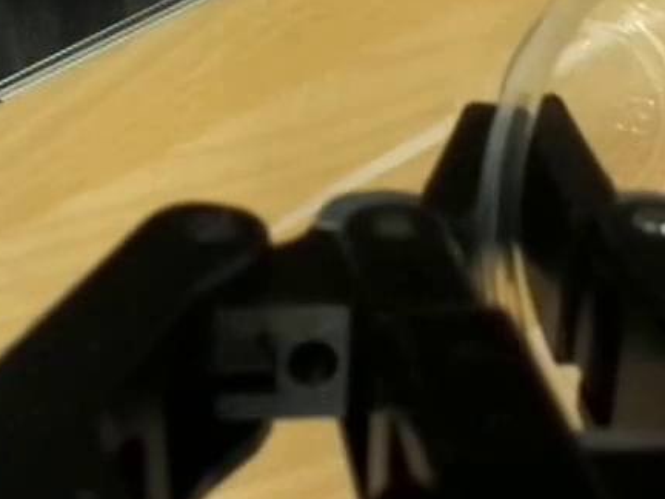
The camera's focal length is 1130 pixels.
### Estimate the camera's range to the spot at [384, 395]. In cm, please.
Roughly 10.0 centimeters from the viewpoint.

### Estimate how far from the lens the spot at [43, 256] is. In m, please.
About 0.284 meters.

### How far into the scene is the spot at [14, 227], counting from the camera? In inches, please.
Its depth is about 11.2 inches.

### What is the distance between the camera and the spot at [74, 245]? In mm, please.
That's 284 millimeters.

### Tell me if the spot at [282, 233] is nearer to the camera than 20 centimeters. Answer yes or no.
No

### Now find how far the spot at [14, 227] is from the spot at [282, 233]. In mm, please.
roughly 67 millimeters

